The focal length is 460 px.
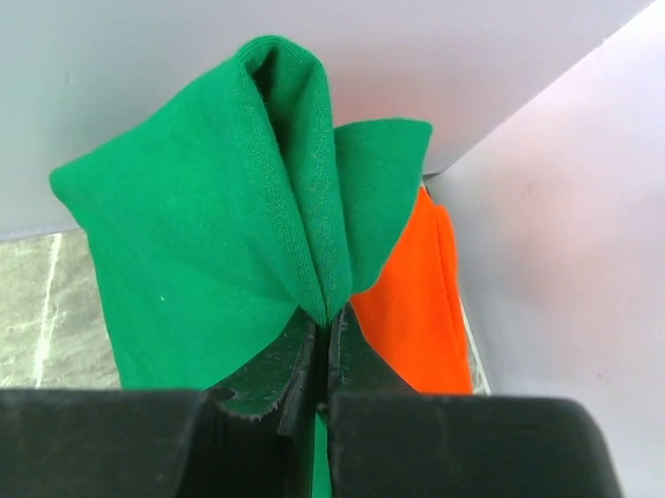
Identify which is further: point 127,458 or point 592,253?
point 592,253

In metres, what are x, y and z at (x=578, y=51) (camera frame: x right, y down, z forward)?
(0.163, -0.131, 0.295)

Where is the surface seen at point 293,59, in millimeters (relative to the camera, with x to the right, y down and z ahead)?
(-11, -55, 132)

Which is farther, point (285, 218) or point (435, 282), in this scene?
point (435, 282)

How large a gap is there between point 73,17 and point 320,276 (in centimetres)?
13.6

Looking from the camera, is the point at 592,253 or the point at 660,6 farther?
the point at 592,253

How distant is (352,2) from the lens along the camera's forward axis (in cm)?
19.7

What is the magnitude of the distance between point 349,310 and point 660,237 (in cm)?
24.9

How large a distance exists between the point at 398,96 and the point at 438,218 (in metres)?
0.153

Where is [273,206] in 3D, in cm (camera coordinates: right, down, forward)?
(-1.6, -1.2, 12.7)

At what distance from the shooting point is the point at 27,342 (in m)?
0.328

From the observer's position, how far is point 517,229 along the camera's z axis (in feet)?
1.280

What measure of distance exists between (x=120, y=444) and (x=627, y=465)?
40.1cm

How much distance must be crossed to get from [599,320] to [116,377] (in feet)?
1.183

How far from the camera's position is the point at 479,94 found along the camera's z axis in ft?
1.051

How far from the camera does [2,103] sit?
202mm

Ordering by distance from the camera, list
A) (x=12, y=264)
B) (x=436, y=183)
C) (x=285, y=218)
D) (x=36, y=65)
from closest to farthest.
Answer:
1. (x=285, y=218)
2. (x=36, y=65)
3. (x=12, y=264)
4. (x=436, y=183)

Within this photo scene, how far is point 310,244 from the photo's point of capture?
12.8 centimetres

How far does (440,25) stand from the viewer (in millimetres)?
229

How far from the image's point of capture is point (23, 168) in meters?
0.259

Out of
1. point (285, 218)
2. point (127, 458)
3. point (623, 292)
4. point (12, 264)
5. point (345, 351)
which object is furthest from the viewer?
point (12, 264)

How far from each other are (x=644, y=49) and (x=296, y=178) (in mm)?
260

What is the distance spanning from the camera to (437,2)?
21.1 cm
